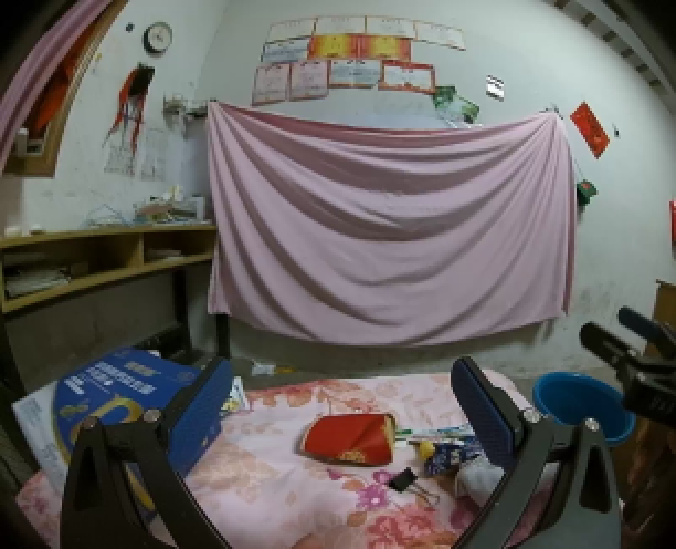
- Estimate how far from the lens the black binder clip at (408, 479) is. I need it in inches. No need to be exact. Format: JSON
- {"value_in": 7}
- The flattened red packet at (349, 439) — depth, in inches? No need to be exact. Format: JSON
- {"value_in": 8}
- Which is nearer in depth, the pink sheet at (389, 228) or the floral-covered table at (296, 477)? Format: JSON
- {"value": "floral-covered table"}
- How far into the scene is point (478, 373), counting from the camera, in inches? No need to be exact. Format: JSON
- {"value_in": 3}
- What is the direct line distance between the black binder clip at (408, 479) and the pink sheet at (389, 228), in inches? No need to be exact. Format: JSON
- {"value_in": 39}
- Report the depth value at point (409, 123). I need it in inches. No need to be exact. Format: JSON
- {"value_in": 40}
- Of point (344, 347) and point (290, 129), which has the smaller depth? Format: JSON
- {"value": "point (290, 129)"}
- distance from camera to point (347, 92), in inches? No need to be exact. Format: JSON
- {"value_in": 40}
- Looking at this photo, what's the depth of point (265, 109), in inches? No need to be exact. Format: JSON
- {"value_in": 42}
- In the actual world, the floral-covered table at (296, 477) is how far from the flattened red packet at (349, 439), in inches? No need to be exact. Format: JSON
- {"value_in": 2}
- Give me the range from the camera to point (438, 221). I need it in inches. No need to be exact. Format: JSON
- {"value_in": 41}
